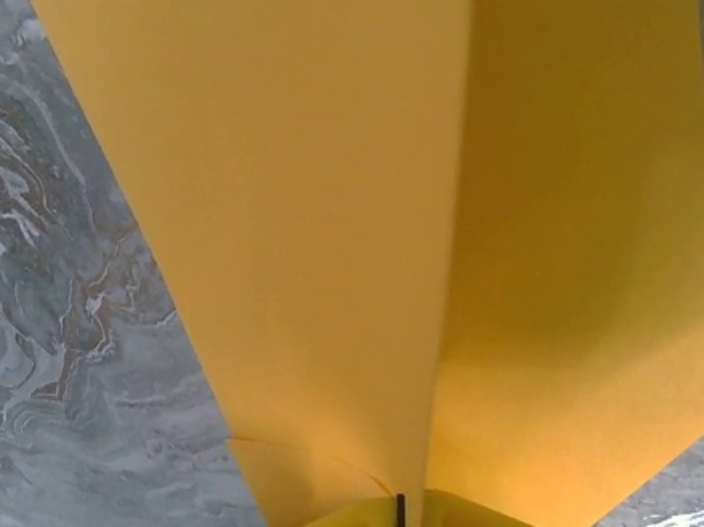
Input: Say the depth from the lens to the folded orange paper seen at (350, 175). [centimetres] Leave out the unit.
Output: 9.7
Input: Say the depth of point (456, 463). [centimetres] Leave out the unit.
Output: 12.0
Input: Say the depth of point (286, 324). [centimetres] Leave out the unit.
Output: 12.4
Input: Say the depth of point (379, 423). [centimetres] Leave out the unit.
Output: 12.9
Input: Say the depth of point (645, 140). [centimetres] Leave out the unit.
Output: 7.3
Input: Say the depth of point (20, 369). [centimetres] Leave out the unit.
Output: 19.6
